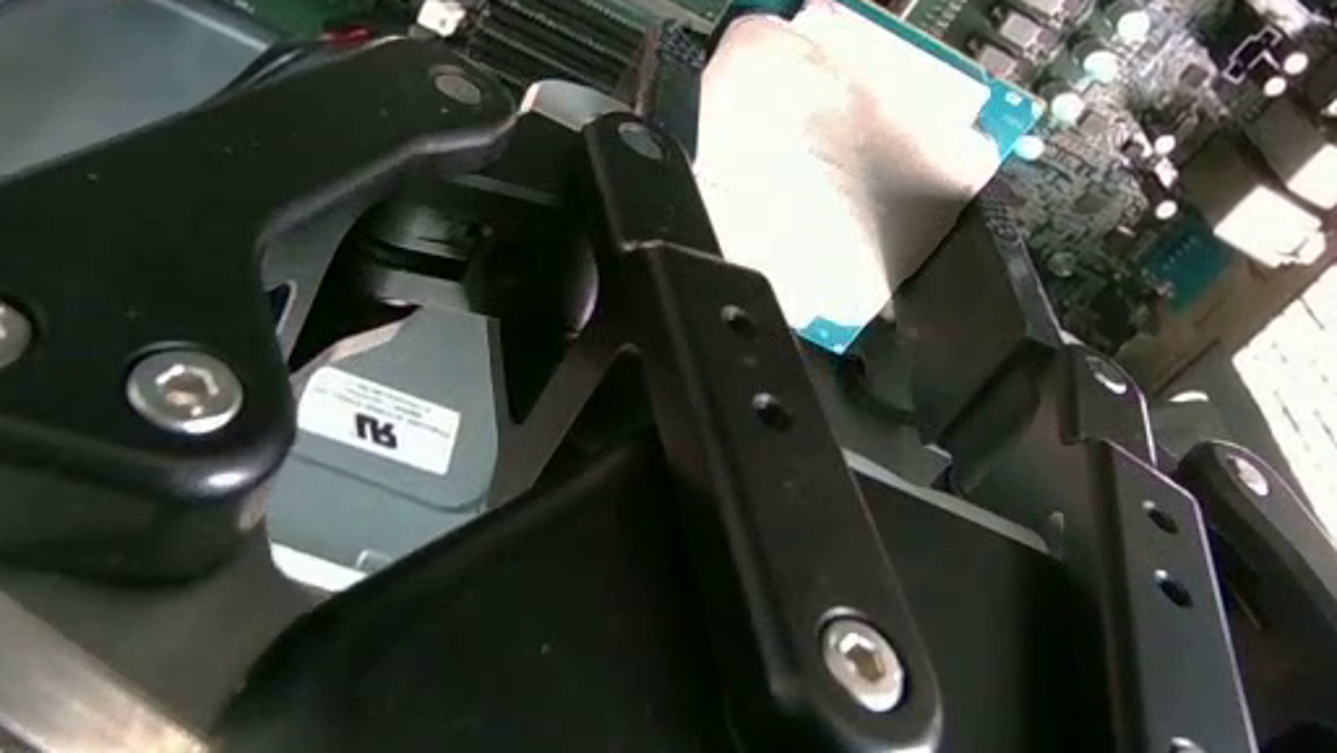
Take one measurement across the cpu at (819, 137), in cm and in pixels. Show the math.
Physical size ≈ 4.4 cm
Edges: (714, 52), (941, 236)
Apparent size = √((941 − 714)² + (236 − 52)²) = 292 px
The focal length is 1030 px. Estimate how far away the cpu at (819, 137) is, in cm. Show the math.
Depth = focal length × physical size ÷ apparent size = 1030 × 4.4 ÷ 292 = 15.5 cm
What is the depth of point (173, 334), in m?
0.066
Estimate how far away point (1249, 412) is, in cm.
26.3
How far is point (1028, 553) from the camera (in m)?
0.092
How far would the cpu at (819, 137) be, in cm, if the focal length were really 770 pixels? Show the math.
Depth = focal length × physical size ÷ apparent size = 770 × 4.4 ÷ 292 = 11.6 cm
